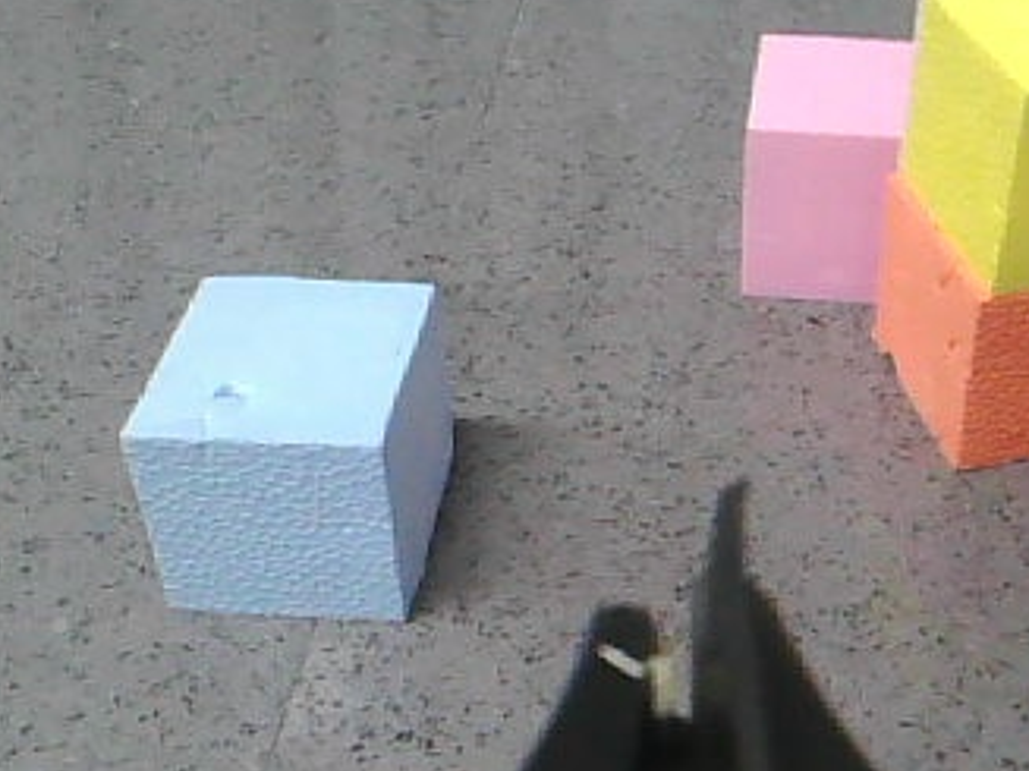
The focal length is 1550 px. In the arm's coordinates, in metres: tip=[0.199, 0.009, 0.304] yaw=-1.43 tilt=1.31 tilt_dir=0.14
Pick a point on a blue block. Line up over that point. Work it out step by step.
Blue block: pixel (284, 438)
Going straight down, the gripper lands: below the image
Gap right in the image: about -0.093 m
Gap up in the image: about 0.188 m
Image right, in the arm's axes = (cos(yaw), sin(yaw)) = (cos(-1.43), sin(-1.43)) = (0.140, -0.990)
Image up, in the arm's axes = (-sin(yaw), cos(yaw)) = (0.990, 0.140)
Move = gap right * image right + gap up * image up = -0.093 * (0.140, -0.990) + 0.188 * (0.990, 0.140) = (0.173, 0.118) m
Goal = tip + move = (0.199, 0.009) + (0.173, 0.118) = (0.372, 0.127) m
Distance to move = sqrt(0.173^2 + 0.118^2) = 0.209 m
Lined up before moving (within 0.02 m)? 0.209 >= 0.02, so no
